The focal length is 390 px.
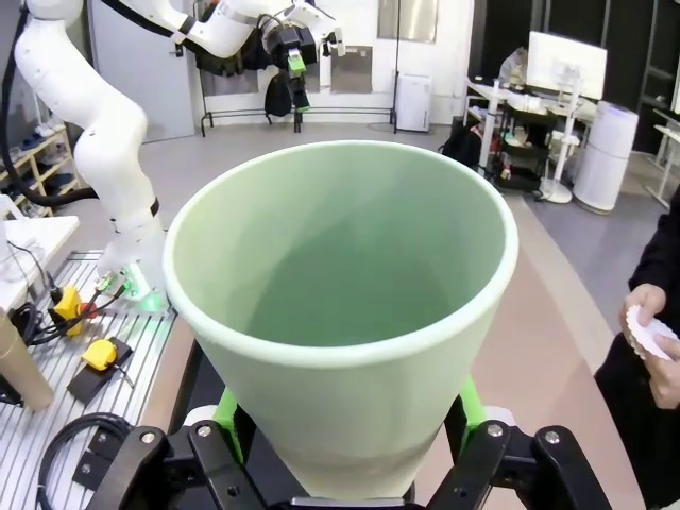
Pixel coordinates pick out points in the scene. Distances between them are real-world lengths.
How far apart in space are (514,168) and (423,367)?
121.50 inches

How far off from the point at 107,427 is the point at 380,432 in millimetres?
618

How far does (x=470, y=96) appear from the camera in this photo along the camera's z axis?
3.096 metres

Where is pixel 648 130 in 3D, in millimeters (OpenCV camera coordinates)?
(4034, -1798, 3750)

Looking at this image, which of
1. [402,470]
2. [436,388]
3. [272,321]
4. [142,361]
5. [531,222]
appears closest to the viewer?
[436,388]

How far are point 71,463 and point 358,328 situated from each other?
62.0 centimetres

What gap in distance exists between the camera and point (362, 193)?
0.383 feet

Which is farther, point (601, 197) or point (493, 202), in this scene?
point (601, 197)

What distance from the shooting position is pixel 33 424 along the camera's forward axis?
495 millimetres

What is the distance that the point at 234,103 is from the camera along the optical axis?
378.6 centimetres

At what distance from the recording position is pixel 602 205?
100.11 inches

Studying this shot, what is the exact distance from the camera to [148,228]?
70.8 centimetres

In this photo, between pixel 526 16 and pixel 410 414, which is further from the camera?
pixel 526 16

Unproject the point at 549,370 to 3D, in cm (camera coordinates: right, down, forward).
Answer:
(27.9, 14.2, 46.1)

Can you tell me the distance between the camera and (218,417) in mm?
102

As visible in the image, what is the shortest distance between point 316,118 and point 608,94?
3591 millimetres

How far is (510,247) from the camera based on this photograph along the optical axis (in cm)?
7.3

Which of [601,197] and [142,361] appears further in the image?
[601,197]

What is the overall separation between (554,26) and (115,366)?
4792 millimetres

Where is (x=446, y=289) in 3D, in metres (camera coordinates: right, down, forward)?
(0.031, 0.007, 0.115)

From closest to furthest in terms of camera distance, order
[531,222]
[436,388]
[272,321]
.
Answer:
[436,388], [272,321], [531,222]

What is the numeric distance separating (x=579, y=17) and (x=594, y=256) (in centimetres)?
316.9

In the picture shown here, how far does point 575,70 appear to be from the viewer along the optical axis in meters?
2.168
